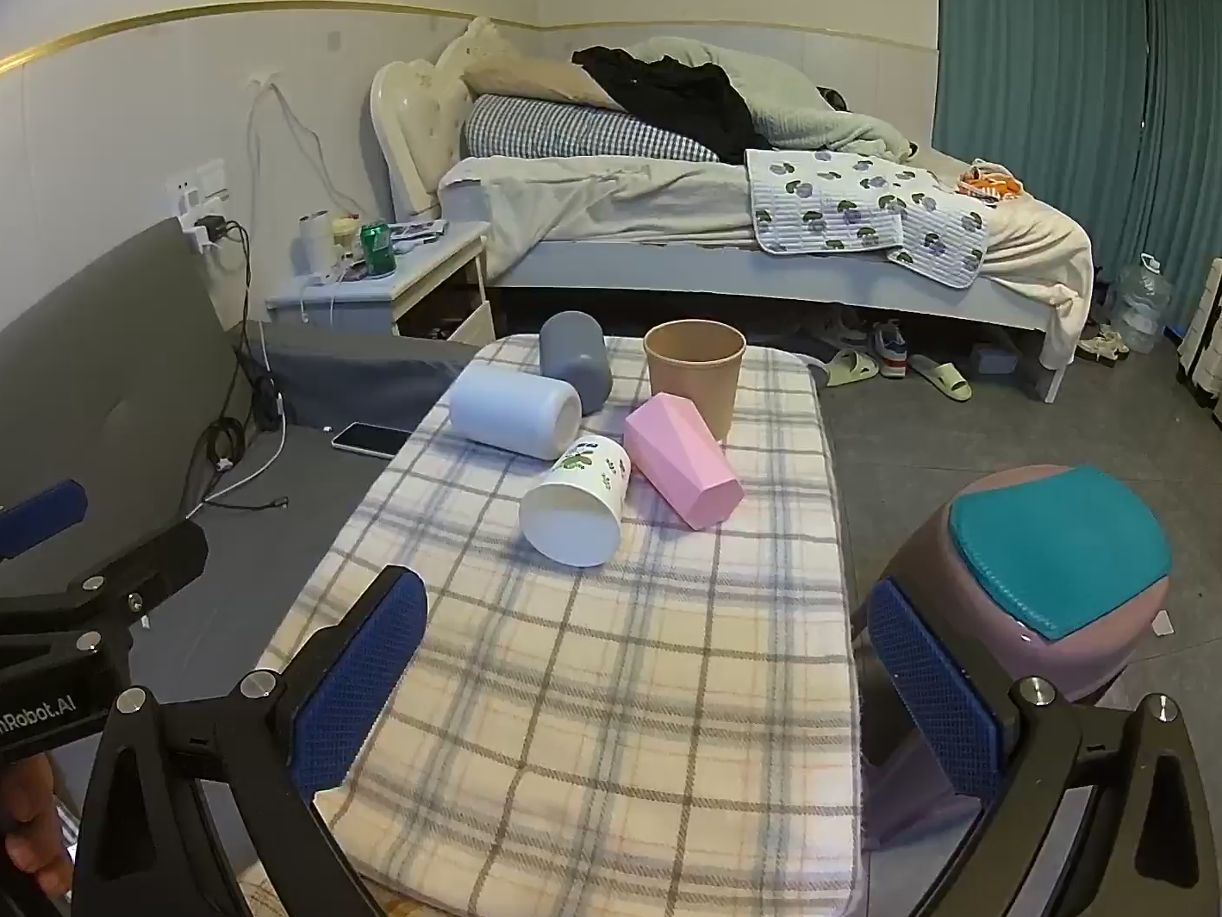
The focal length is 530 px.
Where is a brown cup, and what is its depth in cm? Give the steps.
Location: (695, 371)
Endpoints: (648, 367), (737, 385)
Size in pixels = √((737 - 648)² + (385 - 367)²) = 91 px
True size ≈ 7.8 cm
Depth = focal length × true size / size in pixels = 530 × 7.8 / 91 = 45.4 cm
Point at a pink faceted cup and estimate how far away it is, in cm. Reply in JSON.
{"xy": [683, 472], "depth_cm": 37.9}
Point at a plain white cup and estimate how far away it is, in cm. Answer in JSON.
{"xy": [514, 410], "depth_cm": 43.5}
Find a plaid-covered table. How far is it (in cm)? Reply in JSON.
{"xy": [615, 702], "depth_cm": 28.3}
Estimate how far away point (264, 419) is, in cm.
82.1
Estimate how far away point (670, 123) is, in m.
1.376
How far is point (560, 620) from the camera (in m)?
0.332
